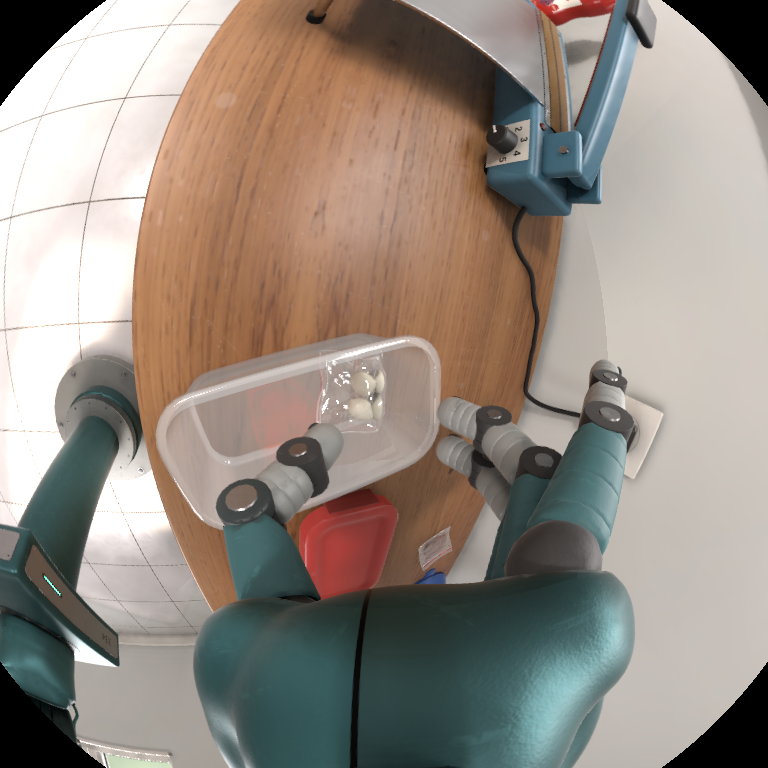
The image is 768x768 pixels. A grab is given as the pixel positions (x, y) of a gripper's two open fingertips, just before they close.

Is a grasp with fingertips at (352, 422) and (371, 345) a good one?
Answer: Yes

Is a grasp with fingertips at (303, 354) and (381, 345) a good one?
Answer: No

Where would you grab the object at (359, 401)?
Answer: [[346, 423], [367, 343]]

